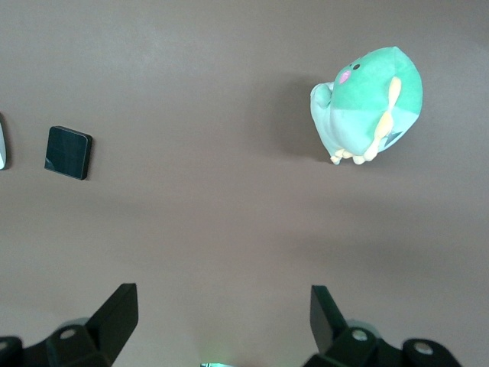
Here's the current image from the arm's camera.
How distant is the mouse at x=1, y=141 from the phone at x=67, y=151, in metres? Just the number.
0.133
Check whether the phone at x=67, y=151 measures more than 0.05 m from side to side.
yes
